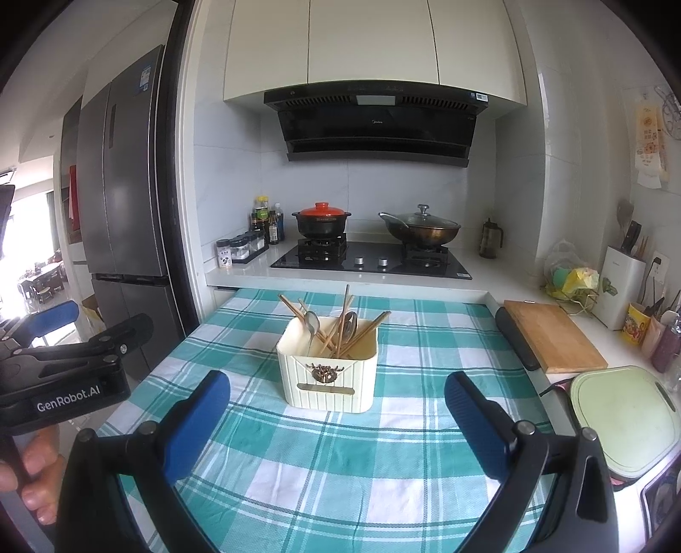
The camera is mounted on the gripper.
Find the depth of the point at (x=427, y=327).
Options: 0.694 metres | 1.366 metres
0.694 metres

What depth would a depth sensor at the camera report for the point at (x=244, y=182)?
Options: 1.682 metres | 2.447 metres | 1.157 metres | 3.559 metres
1.157 metres

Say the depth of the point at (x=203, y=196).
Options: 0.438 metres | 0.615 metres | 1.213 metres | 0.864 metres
0.864 metres

